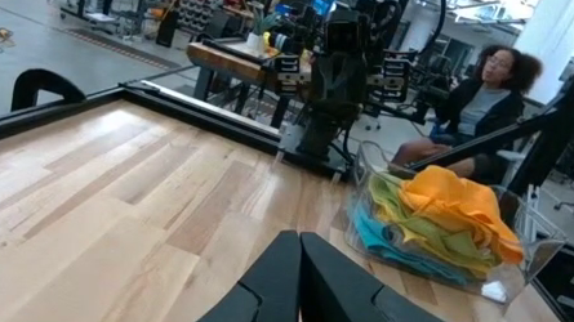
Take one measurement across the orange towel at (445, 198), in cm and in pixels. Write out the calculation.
True span ~ 13.6 cm
Edges: (409, 180), (513, 233)
Apparent span = sqrt((513 - 409)**2 + (233 - 180)**2) = 117 px
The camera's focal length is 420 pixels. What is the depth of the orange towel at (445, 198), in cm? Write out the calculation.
Depth = focal length * true span / apparent span = 420 * 13.6 / 117 = 48.8 cm
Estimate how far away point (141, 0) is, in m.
4.894
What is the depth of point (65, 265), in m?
0.335
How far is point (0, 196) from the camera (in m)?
0.387
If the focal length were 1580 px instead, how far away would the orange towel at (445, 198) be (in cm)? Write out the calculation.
Depth = focal length * true span / apparent span = 1580 * 13.6 / 117 = 183.7 cm
